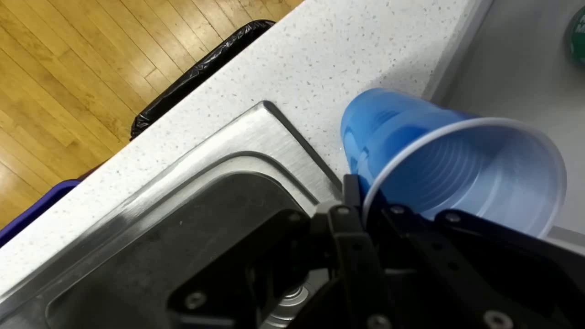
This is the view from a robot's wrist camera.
Can you measure the surface at [498, 71] to the surface at [549, 201]?
Answer: Just about 178 millimetres.
Can you measure the surface at [380, 52] to the surface at [77, 316]?
Answer: Just about 501 millimetres.
Can you measure the surface at [37, 43] to the surface at [187, 145]?
Answer: Just about 1156 millimetres.
Which of the two, the surface at [77, 316] or the surface at [194, 113], is further from the camera?
Answer: The surface at [77, 316], I'd say.
How big is the depth gap between the surface at [37, 43] and the surface at [549, 201]?
Answer: The surface at [37, 43] is farther by 951 millimetres.
Give me the range from the camera to the surface at [380, 52].
Answer: I'd say 290 millimetres.
